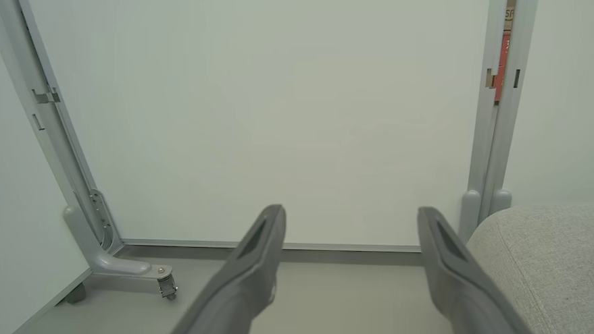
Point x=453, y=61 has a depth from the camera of 62.3 centimetres.
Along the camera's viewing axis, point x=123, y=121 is 84.5 centimetres out.
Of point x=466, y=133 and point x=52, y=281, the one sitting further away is point x=52, y=281.
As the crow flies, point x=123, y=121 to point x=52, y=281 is 39.3 centimetres.
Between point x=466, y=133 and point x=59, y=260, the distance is 94.7 centimetres.
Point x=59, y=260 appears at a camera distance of 79.4 centimetres.
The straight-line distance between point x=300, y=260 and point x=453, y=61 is 62.7 centimetres.
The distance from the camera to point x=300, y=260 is 91.7 centimetres.
